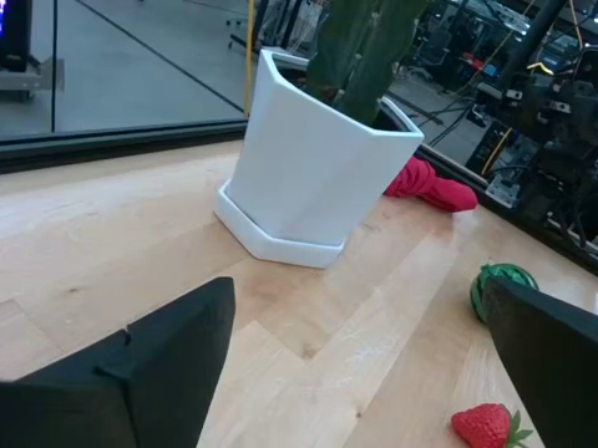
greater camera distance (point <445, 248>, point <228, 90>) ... point <228, 90>
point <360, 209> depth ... 0.33 meters
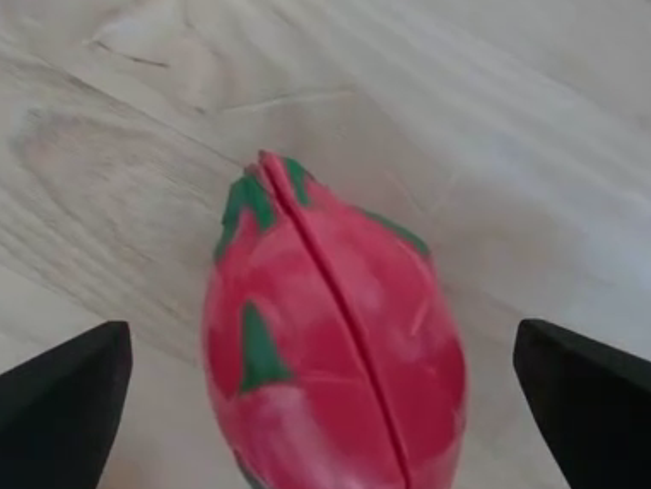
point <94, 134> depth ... 0.12 meters
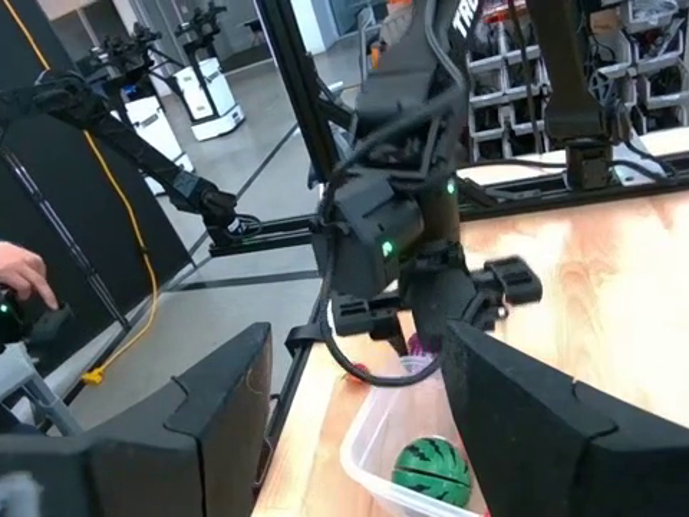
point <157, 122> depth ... 3.53 meters
